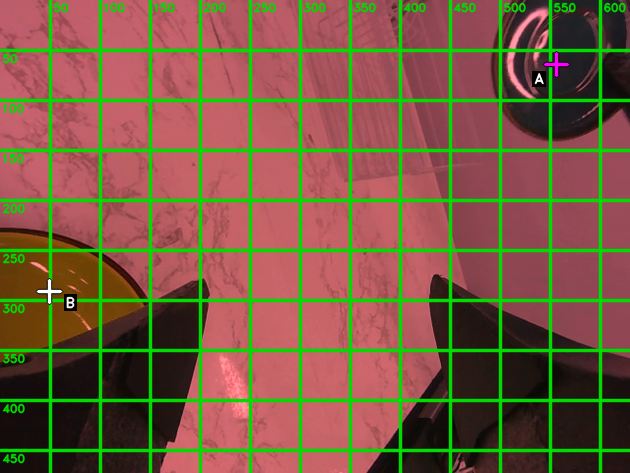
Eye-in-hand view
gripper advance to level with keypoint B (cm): 4
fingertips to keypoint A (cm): 31
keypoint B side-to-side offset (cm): left: 15
